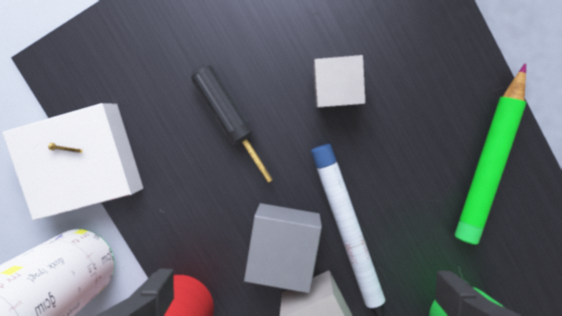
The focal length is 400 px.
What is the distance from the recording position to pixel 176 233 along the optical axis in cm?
30.6

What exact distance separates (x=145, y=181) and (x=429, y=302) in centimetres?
23.3

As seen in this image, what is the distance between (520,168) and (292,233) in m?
0.170

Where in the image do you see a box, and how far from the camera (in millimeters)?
[70, 170], 279 millimeters

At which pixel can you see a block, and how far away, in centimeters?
[283, 247], 26.6 centimeters

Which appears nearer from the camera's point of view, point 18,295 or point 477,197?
point 18,295

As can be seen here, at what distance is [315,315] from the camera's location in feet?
0.873

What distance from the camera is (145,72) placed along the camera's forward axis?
292 millimetres

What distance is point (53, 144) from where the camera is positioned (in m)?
0.274

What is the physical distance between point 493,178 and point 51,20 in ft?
1.093

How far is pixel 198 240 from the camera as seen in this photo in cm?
30.6

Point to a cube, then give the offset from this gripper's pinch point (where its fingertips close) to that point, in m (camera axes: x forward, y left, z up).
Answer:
[339, 81], offset (0.101, -0.028, 0.098)

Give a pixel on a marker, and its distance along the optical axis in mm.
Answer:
[349, 228], 283 mm

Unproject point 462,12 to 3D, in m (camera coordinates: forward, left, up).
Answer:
(0.276, -0.125, 0.100)

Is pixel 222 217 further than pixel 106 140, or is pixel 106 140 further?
pixel 222 217

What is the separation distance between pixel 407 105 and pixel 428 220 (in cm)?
8.6

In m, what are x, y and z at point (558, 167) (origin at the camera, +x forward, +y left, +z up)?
(0.286, -0.197, -0.007)

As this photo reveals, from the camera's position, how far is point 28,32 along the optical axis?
0.295m

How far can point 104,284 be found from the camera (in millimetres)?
301

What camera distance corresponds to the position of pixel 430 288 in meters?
0.301

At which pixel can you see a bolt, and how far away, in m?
(54, 147), 0.273 m

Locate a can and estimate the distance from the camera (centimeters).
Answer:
[56,276], 24.5 centimeters

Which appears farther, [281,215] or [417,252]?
[417,252]
